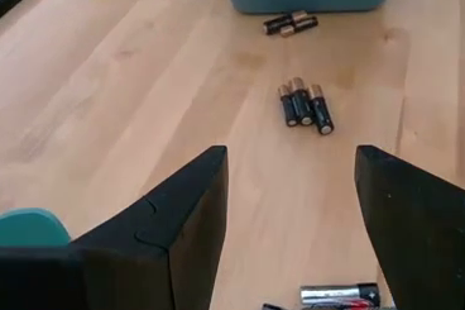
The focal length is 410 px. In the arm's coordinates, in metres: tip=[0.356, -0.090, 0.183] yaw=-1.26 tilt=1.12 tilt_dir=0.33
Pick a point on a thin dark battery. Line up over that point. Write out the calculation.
Thin dark battery: at (284, 93)
Going straight down, the gripper lands: below the image
Gap right in the image: about 0.011 m
Gap up in the image: about 0.207 m
Image right, in the arm's axes = (cos(yaw), sin(yaw)) = (cos(-1.26), sin(-1.26)) = (0.306, -0.952)
Image up, in the arm's axes = (-sin(yaw), cos(yaw)) = (0.952, 0.306)
Move = gap right * image right + gap up * image up = 0.011 * (0.306, -0.952) + 0.207 * (0.952, 0.306) = (0.200, 0.053) m
New position = tip + move = (0.356, -0.090) + (0.200, 0.053) = (0.556, -0.037) m
Length of the move = sqrt(0.200^2 + 0.053^2) = 0.207 m
Already lined up (within 0.02 m)? 0.207 >= 0.02, so no
